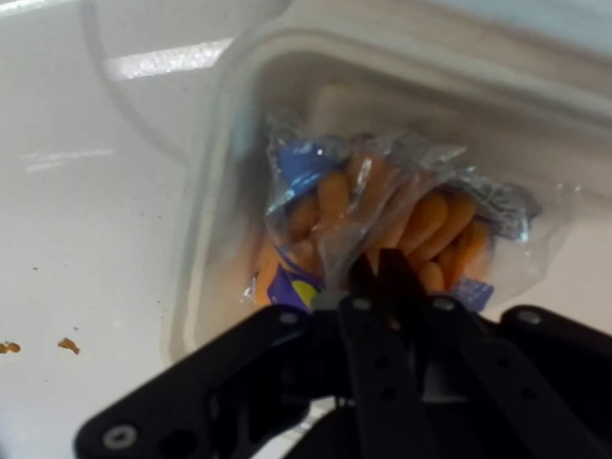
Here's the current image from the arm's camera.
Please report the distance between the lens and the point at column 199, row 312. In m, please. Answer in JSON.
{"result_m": 0.242}

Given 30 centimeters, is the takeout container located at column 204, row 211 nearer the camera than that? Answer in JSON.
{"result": true}

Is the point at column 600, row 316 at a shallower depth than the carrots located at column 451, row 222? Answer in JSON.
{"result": false}

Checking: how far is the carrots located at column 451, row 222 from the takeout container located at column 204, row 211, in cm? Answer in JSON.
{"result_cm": 9.8}

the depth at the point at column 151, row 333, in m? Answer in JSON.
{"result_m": 0.263}

